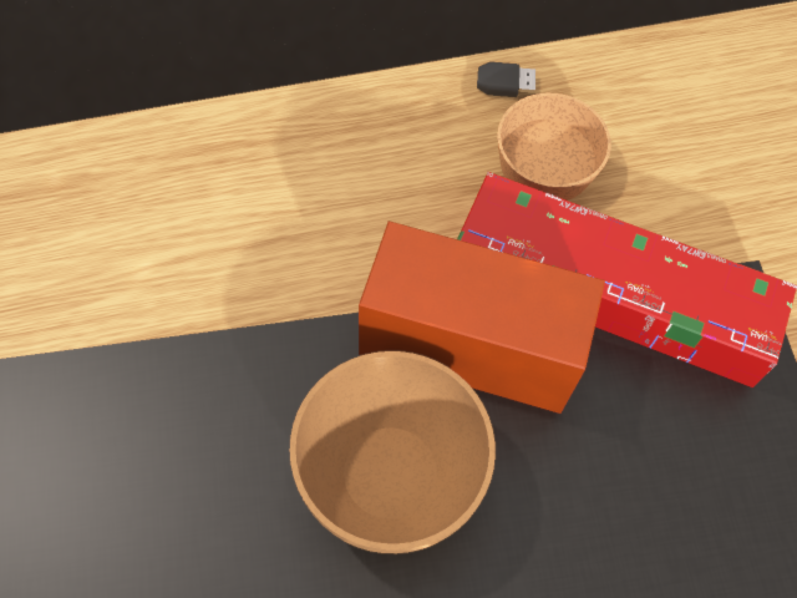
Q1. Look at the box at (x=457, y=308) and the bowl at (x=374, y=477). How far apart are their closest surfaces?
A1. Approximately 0.9 cm

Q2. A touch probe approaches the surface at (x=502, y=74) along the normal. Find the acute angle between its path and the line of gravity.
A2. Approximately 0 degrees

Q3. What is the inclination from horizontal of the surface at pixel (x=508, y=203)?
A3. Approximately 0 degrees

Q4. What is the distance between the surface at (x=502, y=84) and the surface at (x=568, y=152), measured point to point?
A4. Approximately 5.3 cm

